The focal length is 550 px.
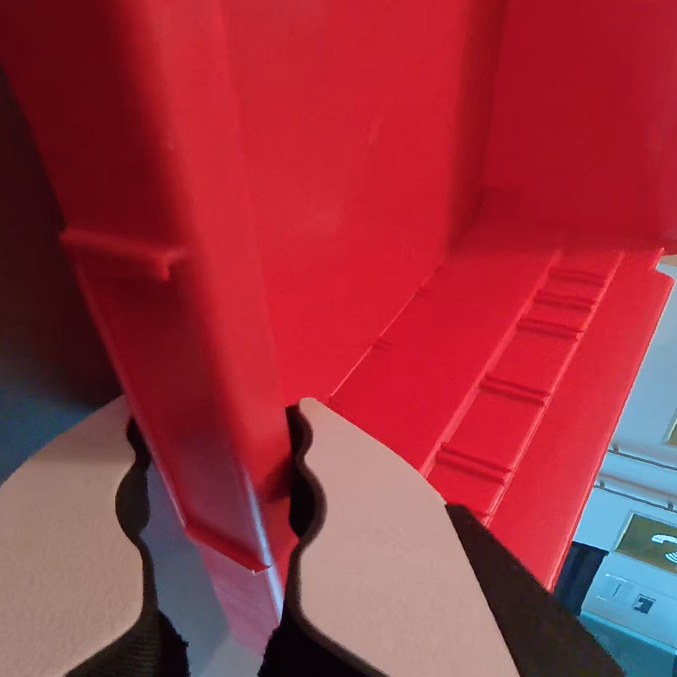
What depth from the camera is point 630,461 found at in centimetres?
478.6

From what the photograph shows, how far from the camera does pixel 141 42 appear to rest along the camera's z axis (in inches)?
2.46

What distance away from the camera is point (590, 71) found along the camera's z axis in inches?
11.91

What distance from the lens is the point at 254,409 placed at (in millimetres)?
97

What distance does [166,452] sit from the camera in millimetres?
104

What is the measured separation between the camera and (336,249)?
0.673 ft

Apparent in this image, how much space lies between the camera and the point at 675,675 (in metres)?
4.78

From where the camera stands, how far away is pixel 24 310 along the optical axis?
4.04 inches

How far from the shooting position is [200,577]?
18.4 cm
